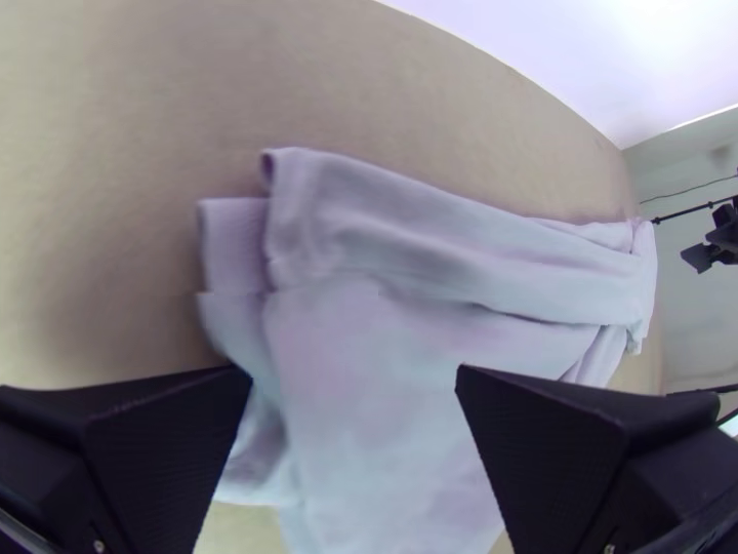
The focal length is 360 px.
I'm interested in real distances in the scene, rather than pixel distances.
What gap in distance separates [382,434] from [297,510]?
43mm

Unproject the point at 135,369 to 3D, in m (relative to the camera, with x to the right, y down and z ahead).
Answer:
(-0.072, 0.029, 0.090)

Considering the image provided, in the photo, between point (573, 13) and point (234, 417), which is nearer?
point (234, 417)

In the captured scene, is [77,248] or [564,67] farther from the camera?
[564,67]

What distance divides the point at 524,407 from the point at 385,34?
227 mm

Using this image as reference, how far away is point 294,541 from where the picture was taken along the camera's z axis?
104 millimetres

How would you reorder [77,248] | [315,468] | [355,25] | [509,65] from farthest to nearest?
[509,65] → [355,25] → [315,468] → [77,248]

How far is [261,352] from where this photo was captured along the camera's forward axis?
0.10 m

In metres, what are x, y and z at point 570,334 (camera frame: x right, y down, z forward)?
(0.140, 0.040, 0.215)

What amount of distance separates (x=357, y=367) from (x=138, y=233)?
3.40 inches

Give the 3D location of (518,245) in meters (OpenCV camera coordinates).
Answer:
(0.085, -0.018, 0.189)

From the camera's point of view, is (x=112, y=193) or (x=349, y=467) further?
(x=349, y=467)

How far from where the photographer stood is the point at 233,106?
0.12m

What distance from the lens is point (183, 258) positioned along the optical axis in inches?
4.16

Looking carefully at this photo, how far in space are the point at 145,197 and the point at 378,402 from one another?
0.11 metres

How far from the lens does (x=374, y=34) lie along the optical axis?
0.612 feet

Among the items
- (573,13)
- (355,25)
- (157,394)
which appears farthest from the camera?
(573,13)

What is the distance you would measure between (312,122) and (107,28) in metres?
0.11

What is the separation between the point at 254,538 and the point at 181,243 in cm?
10.9

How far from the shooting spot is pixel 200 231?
0.350ft

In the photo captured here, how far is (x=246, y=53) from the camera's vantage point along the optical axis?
0.13 meters

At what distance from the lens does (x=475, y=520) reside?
15.3cm

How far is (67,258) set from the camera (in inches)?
3.20
